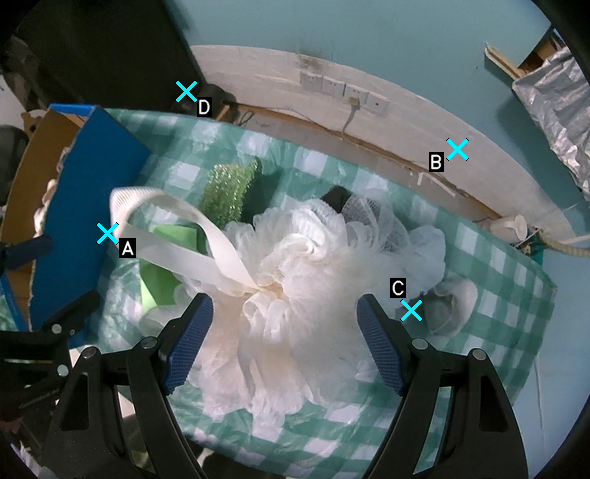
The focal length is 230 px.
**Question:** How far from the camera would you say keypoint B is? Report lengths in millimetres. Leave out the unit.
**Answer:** 653

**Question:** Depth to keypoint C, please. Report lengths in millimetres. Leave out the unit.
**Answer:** 197

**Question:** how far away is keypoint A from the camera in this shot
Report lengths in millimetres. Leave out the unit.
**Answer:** 217

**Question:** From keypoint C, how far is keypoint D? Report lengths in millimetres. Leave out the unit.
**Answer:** 1119

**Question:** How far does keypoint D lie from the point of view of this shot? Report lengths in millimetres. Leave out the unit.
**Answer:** 807

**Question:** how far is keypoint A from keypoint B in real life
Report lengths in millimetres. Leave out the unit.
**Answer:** 1054

